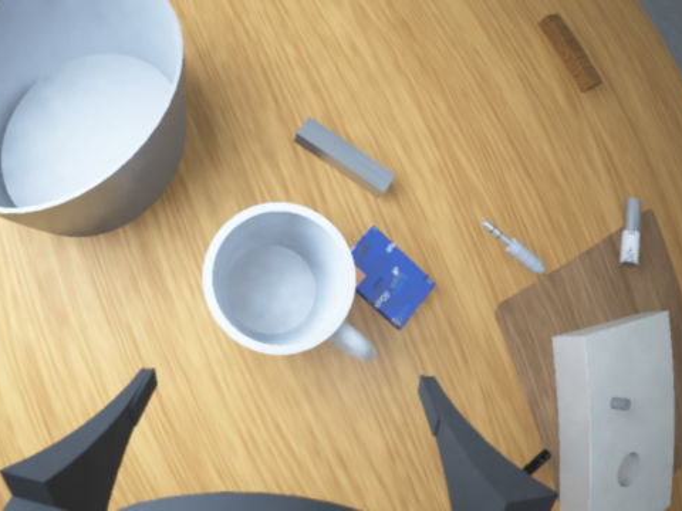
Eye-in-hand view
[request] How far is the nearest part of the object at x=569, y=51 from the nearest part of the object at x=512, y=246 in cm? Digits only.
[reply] 20
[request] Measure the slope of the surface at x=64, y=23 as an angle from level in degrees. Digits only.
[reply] 85
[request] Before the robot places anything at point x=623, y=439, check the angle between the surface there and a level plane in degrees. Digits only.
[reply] 0
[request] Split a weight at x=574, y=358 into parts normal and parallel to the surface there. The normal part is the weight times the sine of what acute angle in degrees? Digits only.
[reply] 0
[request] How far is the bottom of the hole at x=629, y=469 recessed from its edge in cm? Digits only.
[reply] 1
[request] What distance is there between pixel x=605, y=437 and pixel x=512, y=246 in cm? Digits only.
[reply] 17
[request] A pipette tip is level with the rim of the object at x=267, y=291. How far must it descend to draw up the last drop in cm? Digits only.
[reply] 7
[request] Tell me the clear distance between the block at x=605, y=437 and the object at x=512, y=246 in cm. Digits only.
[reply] 5
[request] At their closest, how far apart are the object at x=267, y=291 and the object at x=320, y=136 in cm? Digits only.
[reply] 6
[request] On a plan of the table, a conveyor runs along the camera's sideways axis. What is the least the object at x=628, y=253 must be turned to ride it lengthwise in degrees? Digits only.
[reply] 74
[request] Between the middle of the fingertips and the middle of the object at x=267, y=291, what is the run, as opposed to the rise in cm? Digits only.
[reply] 4
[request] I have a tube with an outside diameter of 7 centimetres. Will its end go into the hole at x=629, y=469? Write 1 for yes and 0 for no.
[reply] 0
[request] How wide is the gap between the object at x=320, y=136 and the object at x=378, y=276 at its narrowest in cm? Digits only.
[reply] 2
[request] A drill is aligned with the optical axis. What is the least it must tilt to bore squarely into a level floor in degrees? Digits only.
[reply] 16
